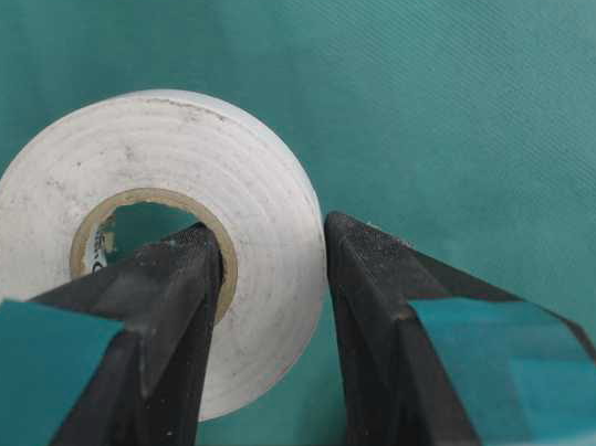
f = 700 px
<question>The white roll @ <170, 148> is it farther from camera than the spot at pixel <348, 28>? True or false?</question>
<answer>False.</answer>
